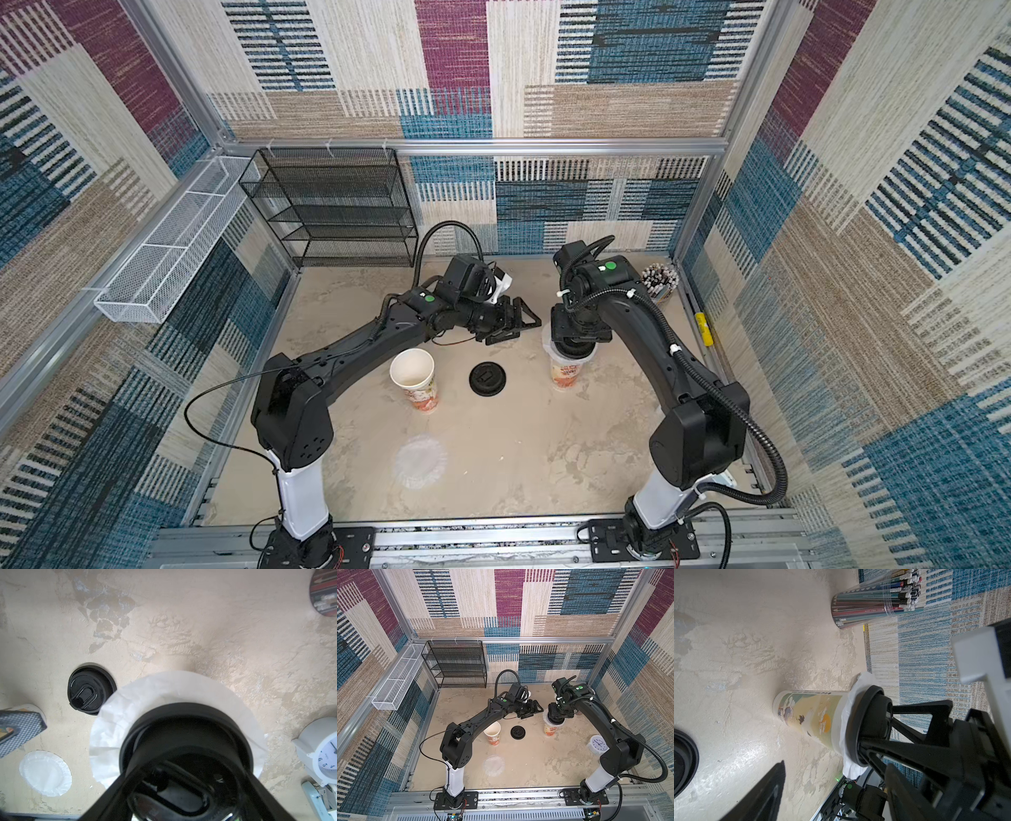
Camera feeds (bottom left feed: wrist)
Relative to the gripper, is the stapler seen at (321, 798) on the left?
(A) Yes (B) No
(B)
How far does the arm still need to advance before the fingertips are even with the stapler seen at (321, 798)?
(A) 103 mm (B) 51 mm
(A)
